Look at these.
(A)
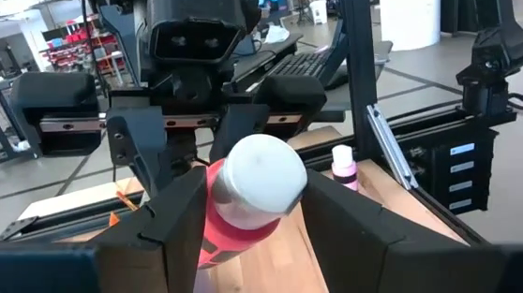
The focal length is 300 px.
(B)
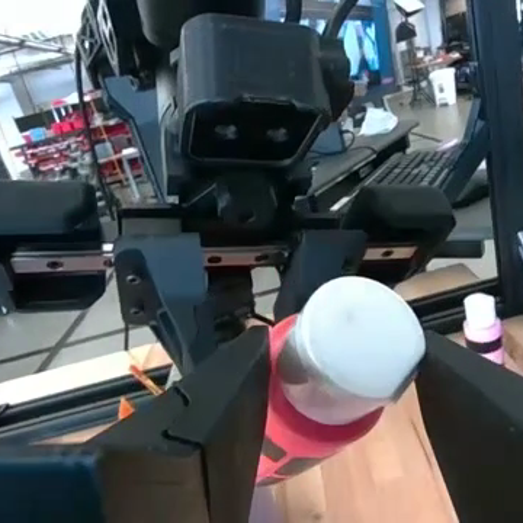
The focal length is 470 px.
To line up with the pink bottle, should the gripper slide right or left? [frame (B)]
Right

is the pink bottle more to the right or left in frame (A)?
Right

